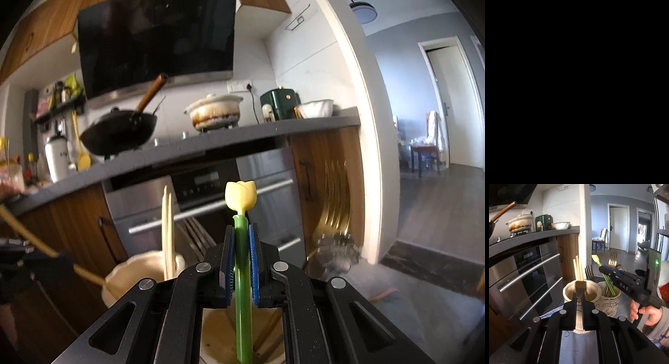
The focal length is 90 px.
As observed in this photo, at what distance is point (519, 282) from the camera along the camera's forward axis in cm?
38.2

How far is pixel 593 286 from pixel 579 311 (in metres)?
0.067

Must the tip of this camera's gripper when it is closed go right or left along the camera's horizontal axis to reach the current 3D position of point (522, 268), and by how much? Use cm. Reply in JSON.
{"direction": "left", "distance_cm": 31.0}

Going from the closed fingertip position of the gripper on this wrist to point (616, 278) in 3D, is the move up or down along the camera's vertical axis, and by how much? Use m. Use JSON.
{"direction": "up", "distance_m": 0.027}

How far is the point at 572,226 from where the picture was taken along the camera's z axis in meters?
0.961

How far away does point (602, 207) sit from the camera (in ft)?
8.683

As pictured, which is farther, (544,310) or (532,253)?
(544,310)

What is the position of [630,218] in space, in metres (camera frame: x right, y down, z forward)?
(2.117, -2.278, 2.464)

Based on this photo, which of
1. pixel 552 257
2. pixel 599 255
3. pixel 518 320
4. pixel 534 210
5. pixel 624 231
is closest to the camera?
pixel 518 320

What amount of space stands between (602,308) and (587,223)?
100.5cm

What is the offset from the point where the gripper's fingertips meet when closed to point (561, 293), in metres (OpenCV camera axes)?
(-0.173, 0.153, 0.687)

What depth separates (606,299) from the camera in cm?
20.7

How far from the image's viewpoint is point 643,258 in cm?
253.2

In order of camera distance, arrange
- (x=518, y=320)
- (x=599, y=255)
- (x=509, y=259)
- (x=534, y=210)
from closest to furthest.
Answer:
1. (x=509, y=259)
2. (x=518, y=320)
3. (x=534, y=210)
4. (x=599, y=255)

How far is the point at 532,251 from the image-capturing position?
439mm

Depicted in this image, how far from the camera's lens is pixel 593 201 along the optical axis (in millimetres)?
2637

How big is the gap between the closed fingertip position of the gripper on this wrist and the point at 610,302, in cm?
12.4

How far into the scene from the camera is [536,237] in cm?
41.6

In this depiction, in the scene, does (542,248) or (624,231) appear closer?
(542,248)

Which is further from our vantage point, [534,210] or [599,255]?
[599,255]

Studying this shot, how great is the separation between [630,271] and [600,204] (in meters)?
3.014

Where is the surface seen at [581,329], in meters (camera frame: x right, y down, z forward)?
(0.008, 0.167, 0.216)

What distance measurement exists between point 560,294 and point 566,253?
401 mm

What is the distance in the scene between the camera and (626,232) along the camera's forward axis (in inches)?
115.95

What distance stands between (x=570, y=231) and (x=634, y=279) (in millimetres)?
764

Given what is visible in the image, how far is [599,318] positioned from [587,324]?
0.012m

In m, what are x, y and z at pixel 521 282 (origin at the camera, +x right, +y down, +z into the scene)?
(-0.320, 0.046, 0.393)
